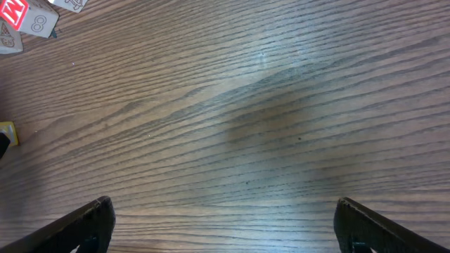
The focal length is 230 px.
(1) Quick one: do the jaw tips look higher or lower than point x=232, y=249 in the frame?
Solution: higher
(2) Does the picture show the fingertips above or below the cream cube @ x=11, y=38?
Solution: below
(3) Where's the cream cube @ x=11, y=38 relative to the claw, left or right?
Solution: left
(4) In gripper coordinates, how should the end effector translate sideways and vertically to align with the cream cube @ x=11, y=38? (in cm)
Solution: left 24.0 centimetres and up 5.5 centimetres
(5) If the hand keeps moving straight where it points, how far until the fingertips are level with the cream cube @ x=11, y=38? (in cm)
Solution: ~20.0 centimetres
